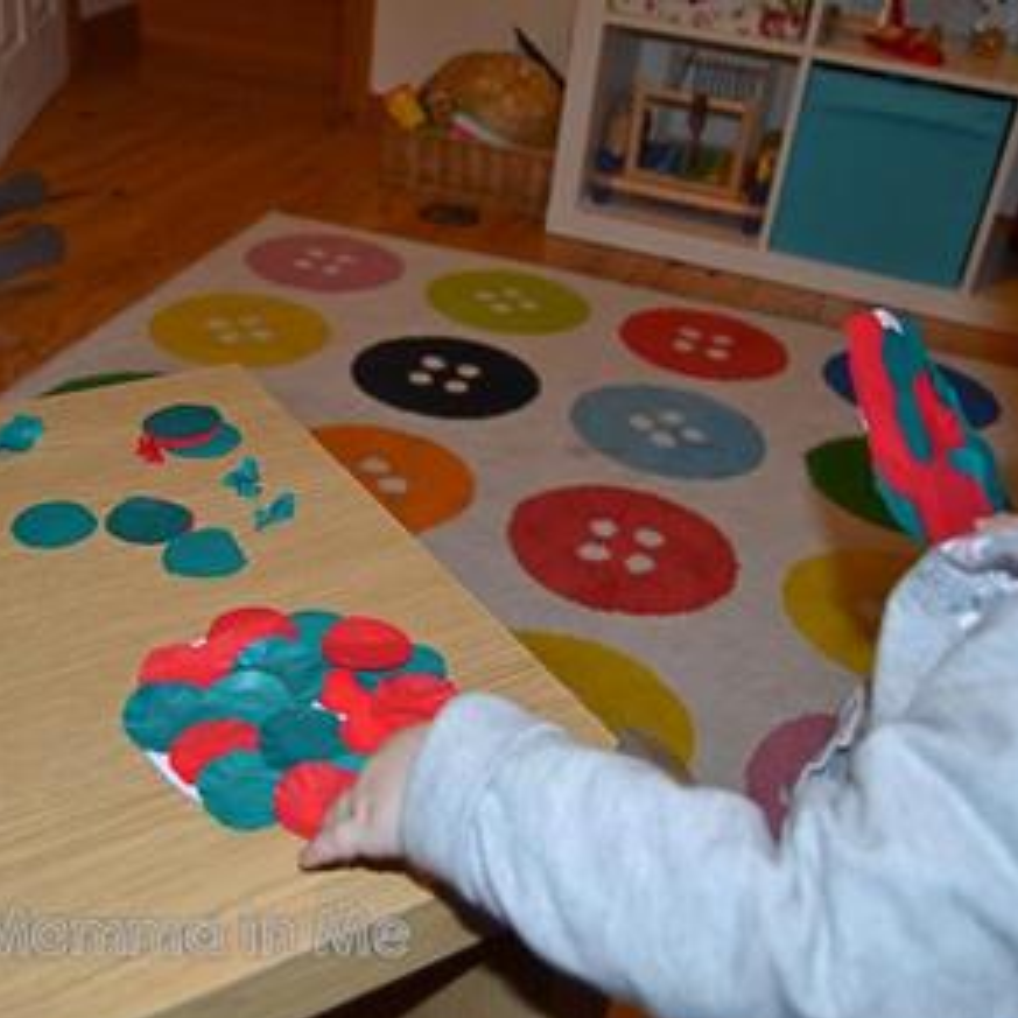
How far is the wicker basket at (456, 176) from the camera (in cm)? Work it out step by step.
Edges: (380, 154), (549, 187)
Physical span ≈ 33.2 cm
Span in the image = √((549 − 380)² + (187 − 154)²) = 172 px
Focal length ≈ 1300 px
Distance = focal length × physical span / span in the image = 1300 × 33.2 / 172 = 250.9 cm
